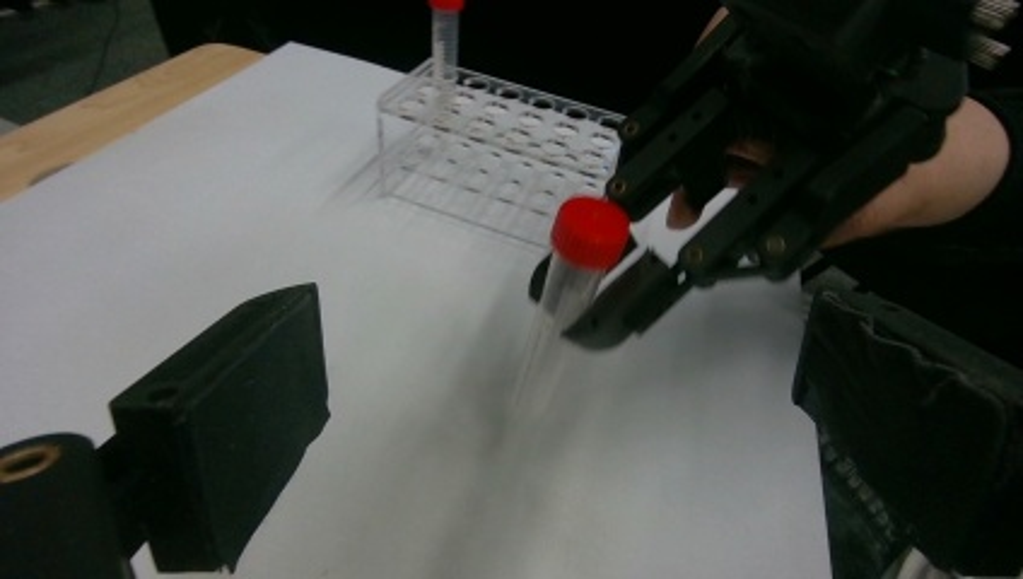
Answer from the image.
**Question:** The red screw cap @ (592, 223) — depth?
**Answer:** 15.7 cm

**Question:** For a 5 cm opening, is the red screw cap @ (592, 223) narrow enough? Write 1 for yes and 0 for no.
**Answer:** 1

